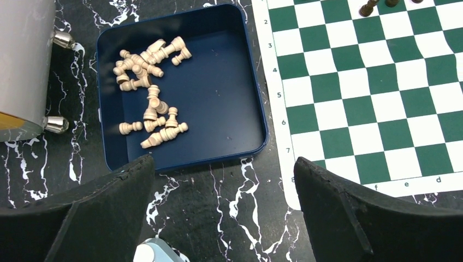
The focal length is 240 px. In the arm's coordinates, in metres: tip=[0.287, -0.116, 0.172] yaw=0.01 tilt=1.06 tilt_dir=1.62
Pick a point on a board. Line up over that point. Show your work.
Board: at (363, 73)
Where the gripper would land: (233, 169)
Error right in the picture ≈ 0.173 m
Error up in the picture ≈ 0.124 m
Picture right, in the arm's axes = (cos(yaw), sin(yaw)) = (cos(0.01), sin(0.01)) = (1.000, 0.010)
Picture up, in the arm's axes = (-sin(yaw), cos(yaw)) = (-0.010, 1.000)
Move = error right × picture right + error up × picture up = 0.173 × (1.000, 0.010) + 0.124 × (-0.010, 1.000) = (0.172, 0.126) m
New position = tip + move = (0.287, -0.116) + (0.172, 0.126) = (0.459, 0.010) m
Length of the move = √(0.172² + 0.126²) = 0.213 m
Lined up before the move (within 0.02 m)? 0.213 ≥ 0.02, so no
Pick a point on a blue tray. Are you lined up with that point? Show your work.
Blue tray: at (208, 87)
Where the gripper would land: (233, 169)
Error right in the picture ≈ -0.035 m
Error up in the picture ≈ 0.111 m
Picture right, in the arm's axes = (cos(yaw), sin(yaw)) = (cos(0.01), sin(0.01)) = (1.000, 0.010)
Picture up, in the arm's axes = (-sin(yaw), cos(yaw)) = (-0.010, 1.000)
Move = error right × picture right + error up × picture up = -0.035 × (1.000, 0.010) + 0.111 × (-0.010, 1.000) = (-0.036, 0.111) m
New position = tip + move = (0.287, -0.116) + (-0.036, 0.111) = (0.251, -0.005) m
Length of the move = √((-0.036)² + 0.111²) = 0.117 m
Lined up (within 0.02 m)? 0.117 ≥ 0.02, so no
